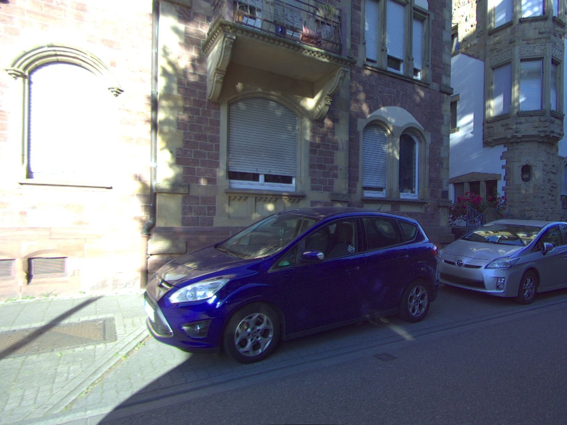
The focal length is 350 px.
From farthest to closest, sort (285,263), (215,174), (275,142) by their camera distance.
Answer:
(275,142)
(215,174)
(285,263)

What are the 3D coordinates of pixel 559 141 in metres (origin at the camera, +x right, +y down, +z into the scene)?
(11.88, -2.96, 14.27)

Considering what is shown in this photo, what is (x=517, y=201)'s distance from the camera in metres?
13.7

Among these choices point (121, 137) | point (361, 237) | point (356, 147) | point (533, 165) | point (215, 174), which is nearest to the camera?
point (361, 237)

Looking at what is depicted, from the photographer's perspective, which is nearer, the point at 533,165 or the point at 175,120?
the point at 175,120

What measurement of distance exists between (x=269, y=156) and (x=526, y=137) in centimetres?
1169

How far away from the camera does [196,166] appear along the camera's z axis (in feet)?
22.7

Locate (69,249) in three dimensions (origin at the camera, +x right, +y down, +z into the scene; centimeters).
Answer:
(-358, 59, 610)

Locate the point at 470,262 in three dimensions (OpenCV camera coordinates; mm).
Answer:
(3451, 899, 6229)

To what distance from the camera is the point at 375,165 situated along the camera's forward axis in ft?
31.6

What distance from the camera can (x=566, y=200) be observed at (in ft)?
49.9

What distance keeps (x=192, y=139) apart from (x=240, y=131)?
1086 millimetres

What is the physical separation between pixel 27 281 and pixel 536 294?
921cm

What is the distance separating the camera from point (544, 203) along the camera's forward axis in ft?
45.1

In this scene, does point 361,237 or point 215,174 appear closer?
point 361,237

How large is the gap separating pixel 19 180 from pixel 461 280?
7719 mm

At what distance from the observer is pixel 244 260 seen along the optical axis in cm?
383

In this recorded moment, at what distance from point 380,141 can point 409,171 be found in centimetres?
193

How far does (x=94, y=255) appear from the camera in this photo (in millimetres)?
6273

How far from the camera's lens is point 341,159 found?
8529 millimetres

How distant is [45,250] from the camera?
237 inches

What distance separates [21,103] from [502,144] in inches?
617
